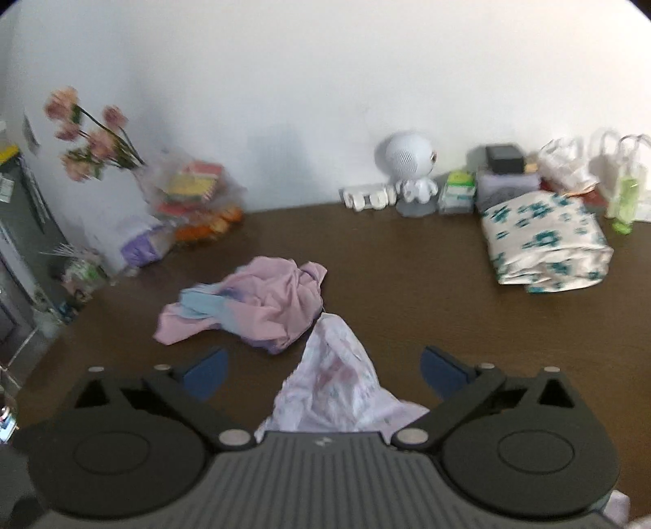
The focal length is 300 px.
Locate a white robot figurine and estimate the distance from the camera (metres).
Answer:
[411,175], 0.480 metres

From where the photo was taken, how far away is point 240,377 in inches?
13.18

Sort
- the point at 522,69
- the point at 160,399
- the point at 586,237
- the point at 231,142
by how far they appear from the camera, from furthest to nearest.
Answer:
the point at 231,142 → the point at 522,69 → the point at 586,237 → the point at 160,399

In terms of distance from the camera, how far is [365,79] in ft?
1.470

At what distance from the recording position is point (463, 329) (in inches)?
11.49

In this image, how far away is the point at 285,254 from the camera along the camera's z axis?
52.8 cm

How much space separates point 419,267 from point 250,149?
0.490m

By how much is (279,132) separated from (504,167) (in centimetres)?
45.1

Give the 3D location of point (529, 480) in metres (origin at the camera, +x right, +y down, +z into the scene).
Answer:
(0.037, 0.037, 0.037)

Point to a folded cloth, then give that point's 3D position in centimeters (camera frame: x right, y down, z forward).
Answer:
[545, 239], at (24.5, -4.2, 27.6)

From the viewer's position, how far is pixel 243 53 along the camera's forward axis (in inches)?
19.33

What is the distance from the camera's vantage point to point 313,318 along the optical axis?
0.360 meters

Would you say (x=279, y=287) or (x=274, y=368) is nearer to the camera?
(x=274, y=368)

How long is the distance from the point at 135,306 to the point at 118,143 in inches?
16.99

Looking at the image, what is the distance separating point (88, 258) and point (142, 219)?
59.35 inches

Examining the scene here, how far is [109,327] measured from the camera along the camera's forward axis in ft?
1.785

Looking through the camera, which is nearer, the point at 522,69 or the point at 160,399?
the point at 160,399

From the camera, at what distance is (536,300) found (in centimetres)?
28.1

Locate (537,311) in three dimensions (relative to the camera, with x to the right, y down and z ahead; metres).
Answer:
(0.226, 0.036, 0.270)

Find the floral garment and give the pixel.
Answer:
(337, 374)
